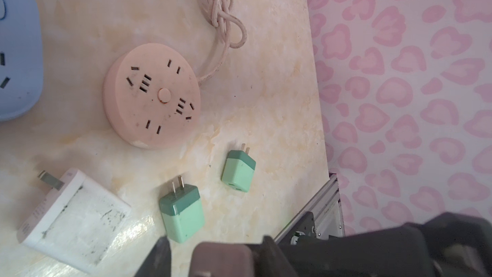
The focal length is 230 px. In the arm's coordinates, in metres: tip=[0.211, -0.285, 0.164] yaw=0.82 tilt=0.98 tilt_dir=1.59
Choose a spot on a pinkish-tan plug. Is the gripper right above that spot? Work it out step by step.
Pinkish-tan plug: pixel (219, 273)
Spot straight below the gripper: (99, 205)
Error right in the picture ≈ -0.015 m (measured parallel to the ground, though from here the point appears right of the landing spot)
Error up in the picture ≈ 0.001 m
Picture right, in the arm's axes = (cos(yaw), sin(yaw)) = (cos(0.82), sin(0.82)) = (0.682, 0.731)
Picture up, in the arm's axes = (-sin(yaw), cos(yaw)) = (-0.731, 0.682)
Move = error right * picture right + error up * picture up = -0.015 * (0.682, 0.731) + 0.001 * (-0.731, 0.682) = (-0.011, -0.010) m
Goal = tip + move = (0.211, -0.285) + (-0.011, -0.010) = (0.200, -0.295) m
Distance to move = sqrt((-0.011)^2 + (-0.010)^2) = 0.015 m
Lined up (within 0.02 m)? 0.015 < 0.02, so yes
